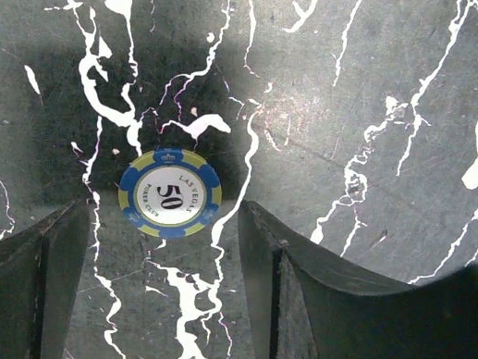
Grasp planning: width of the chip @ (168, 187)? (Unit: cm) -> 3.9 centimeters
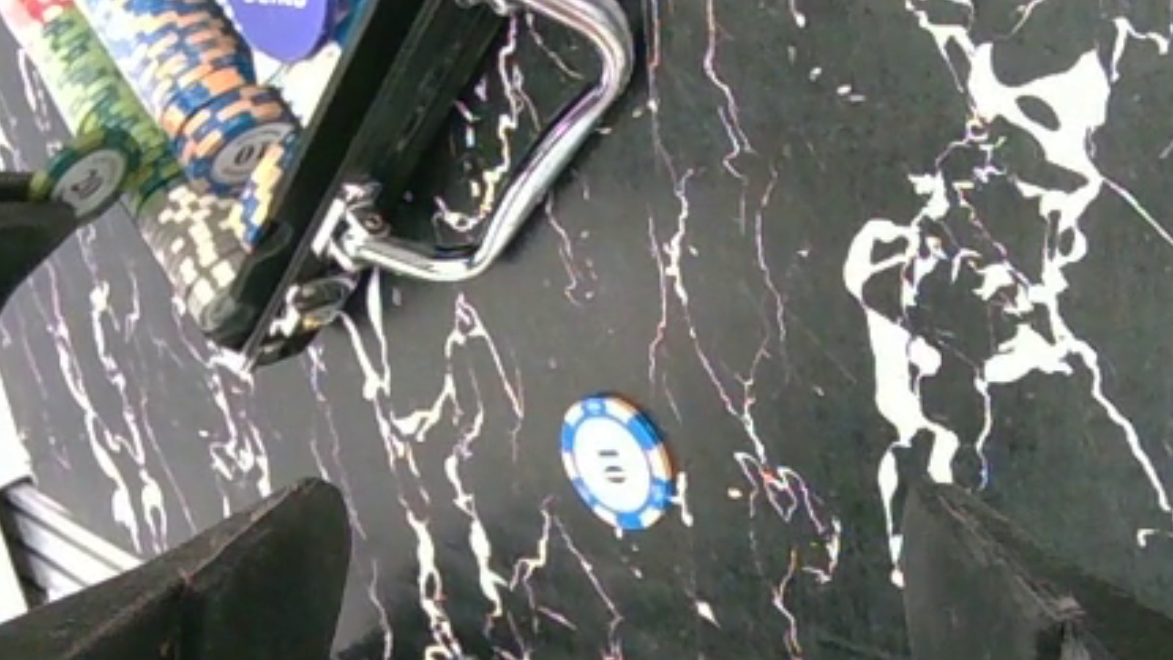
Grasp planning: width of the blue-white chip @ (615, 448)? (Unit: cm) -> 3.9 centimeters
